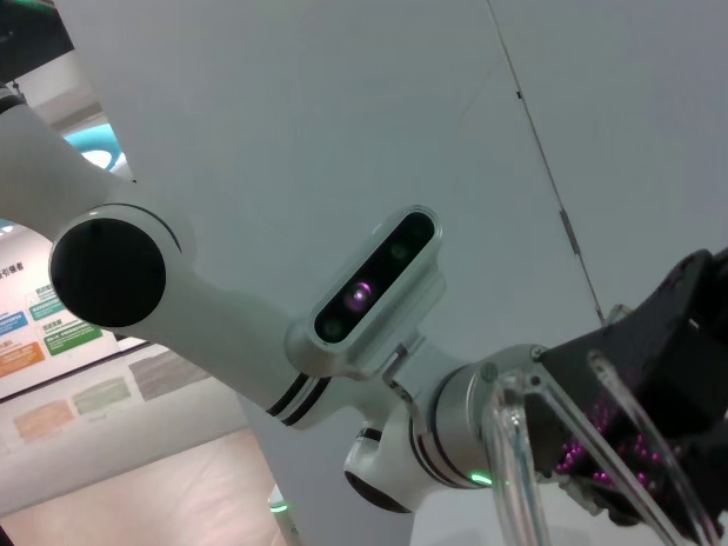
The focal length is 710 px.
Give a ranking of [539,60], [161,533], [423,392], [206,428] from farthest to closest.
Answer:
[206,428] → [161,533] → [539,60] → [423,392]

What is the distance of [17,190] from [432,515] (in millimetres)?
424

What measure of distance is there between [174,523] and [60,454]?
152.2 cm

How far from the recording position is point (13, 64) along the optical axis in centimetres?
391.1

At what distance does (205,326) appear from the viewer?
0.418 metres

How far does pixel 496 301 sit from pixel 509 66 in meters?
0.219

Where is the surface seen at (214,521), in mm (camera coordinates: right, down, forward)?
(-568, 947, 2736)

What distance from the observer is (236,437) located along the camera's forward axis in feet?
12.073

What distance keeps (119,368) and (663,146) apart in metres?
4.826

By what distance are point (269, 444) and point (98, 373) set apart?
182.39 inches

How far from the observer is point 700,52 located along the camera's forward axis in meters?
0.613

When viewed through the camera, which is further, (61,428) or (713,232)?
(61,428)

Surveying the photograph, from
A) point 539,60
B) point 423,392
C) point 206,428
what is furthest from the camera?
point 206,428

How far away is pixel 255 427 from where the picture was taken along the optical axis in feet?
2.500

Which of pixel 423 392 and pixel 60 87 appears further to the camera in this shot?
pixel 60 87

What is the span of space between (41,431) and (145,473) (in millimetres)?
1223

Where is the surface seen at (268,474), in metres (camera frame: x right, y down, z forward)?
(-0.400, 0.848, 3.009)

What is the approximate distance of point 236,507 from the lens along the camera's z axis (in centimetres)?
278.5

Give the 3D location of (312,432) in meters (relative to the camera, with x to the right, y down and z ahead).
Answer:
(-0.054, 0.168, 0.749)

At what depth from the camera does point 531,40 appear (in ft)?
2.080

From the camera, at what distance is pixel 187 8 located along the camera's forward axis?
683 millimetres

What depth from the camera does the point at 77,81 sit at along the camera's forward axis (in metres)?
3.827

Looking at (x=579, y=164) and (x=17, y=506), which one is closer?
(x=579, y=164)
